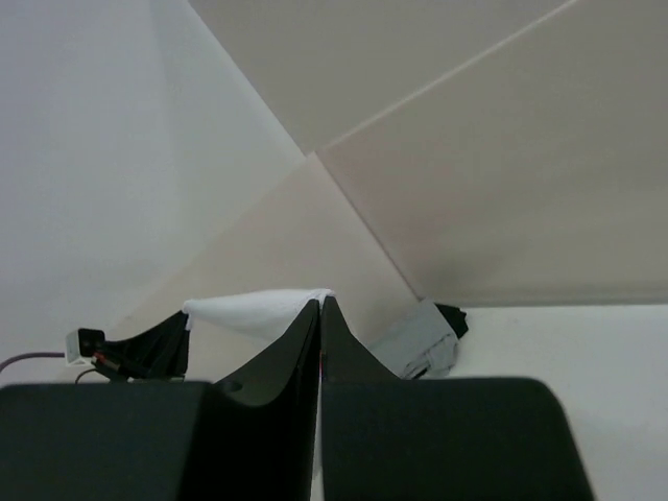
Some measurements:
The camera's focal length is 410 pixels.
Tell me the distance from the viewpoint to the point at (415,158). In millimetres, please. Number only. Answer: 888
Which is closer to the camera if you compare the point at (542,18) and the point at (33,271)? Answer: point at (542,18)
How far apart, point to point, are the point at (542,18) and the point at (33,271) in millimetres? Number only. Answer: 950
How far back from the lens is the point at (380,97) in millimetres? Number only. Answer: 845
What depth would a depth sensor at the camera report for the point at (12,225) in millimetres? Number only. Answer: 747
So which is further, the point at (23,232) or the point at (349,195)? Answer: point at (349,195)
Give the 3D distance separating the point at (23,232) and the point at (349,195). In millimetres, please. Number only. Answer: 731
